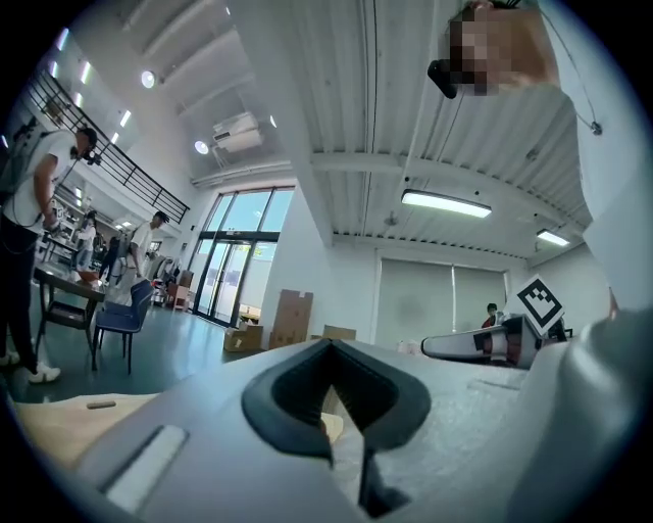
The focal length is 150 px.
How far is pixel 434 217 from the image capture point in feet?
7.065

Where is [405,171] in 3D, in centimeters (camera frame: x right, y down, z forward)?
(75.5, -90.4, 129.6)

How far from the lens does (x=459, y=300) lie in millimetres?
2660

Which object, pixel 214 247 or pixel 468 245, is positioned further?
pixel 214 247

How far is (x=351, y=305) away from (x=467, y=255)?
2865mm

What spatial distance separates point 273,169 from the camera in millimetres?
4083

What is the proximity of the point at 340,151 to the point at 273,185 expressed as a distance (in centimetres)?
371.6

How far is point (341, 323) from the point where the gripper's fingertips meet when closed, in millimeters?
2885

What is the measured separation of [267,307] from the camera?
301.8 cm

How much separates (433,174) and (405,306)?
93.34 inches

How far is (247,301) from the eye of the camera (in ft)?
11.523

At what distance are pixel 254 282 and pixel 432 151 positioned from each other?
4.143 meters

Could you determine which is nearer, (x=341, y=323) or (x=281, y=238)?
(x=341, y=323)

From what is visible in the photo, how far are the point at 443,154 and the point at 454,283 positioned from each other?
107.04 inches

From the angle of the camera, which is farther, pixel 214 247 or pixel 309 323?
pixel 214 247

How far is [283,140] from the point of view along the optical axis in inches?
45.34

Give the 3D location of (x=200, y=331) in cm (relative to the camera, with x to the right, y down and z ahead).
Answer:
(-269.5, 144.3, 253.9)

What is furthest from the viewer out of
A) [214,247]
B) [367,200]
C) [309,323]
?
[214,247]

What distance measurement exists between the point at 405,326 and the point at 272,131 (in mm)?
5849

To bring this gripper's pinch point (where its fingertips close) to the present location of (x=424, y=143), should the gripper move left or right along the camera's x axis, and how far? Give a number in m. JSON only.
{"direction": "right", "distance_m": 0.931}

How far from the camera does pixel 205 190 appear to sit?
4907 mm

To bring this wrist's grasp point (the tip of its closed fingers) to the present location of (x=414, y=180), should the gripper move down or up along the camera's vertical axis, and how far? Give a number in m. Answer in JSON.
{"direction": "up", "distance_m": 1.065}

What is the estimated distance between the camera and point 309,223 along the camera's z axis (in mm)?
3539

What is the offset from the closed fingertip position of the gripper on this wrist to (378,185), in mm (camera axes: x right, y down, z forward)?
(631, -1061, 1721)

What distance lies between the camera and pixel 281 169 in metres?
4.062

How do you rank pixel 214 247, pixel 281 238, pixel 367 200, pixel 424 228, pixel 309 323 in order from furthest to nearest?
1. pixel 214 247
2. pixel 281 238
3. pixel 309 323
4. pixel 424 228
5. pixel 367 200

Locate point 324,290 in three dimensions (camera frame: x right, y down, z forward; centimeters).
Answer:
(-7.4, 54.7, 301.2)
